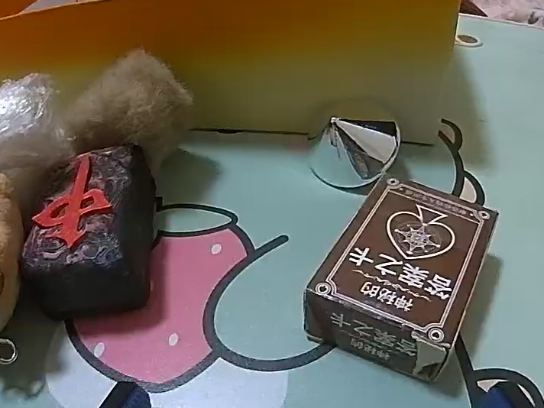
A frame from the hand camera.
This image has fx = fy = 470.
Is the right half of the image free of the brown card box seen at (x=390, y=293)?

no

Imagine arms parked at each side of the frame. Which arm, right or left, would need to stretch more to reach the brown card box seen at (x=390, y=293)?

left

